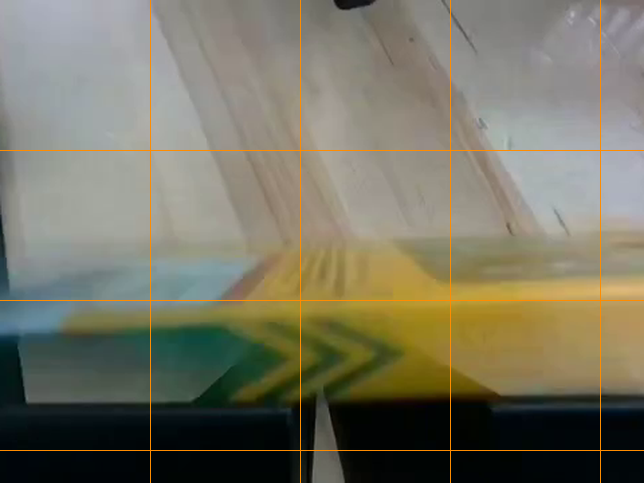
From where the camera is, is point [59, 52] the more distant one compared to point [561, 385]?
Yes
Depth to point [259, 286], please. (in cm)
11.2
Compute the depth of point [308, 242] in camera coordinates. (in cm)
11.5
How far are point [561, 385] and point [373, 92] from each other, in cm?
9.0
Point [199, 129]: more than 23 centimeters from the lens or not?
No
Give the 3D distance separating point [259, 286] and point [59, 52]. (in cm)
10.4
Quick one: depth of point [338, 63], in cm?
13.0
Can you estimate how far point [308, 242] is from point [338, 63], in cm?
5.5
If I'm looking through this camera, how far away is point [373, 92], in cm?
12.6
